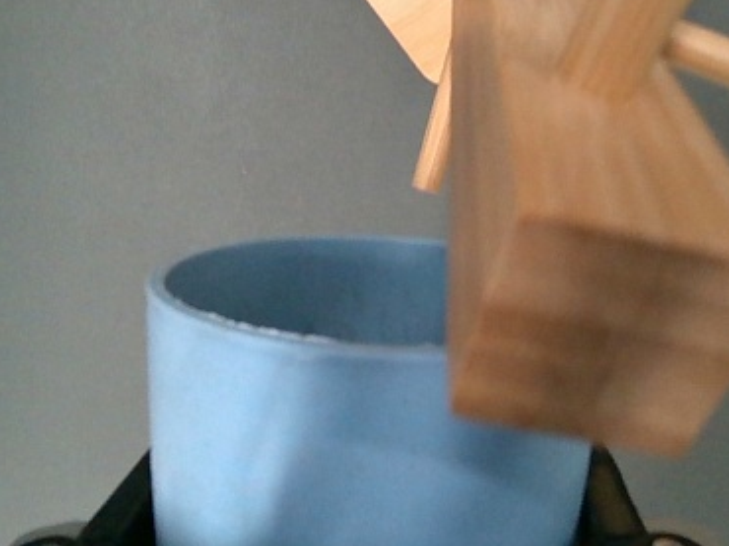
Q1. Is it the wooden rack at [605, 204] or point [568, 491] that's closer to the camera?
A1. The wooden rack at [605, 204].

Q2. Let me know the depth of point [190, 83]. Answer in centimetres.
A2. 42.6 cm.

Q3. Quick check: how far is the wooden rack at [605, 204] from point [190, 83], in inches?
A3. 15.6 in.

